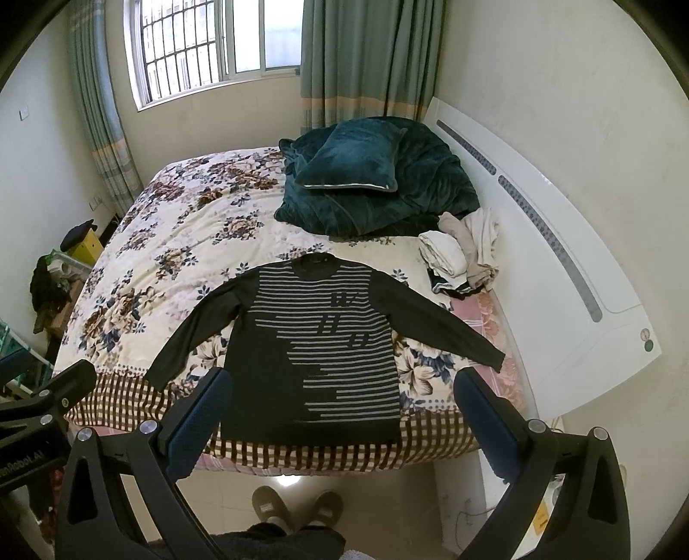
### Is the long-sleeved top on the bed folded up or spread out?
It is spread out flat with its sleeves stretched to the sides.

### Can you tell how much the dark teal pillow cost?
No, I can't tell its price from what I see.

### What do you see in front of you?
I see a bedroom with a striped dark top laid out on a floral bed, a teal pillow on bunched-up teal bedding, a small pile of clothes, a white headboard, a barred window with curtains, and someone's feet on the floor below.

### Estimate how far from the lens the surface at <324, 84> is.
Approx. 1429 mm

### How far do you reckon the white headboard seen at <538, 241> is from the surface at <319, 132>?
Approx. 1331 mm

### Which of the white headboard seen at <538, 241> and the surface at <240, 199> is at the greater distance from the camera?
The surface at <240, 199>

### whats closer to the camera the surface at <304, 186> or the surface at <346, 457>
The surface at <346, 457>

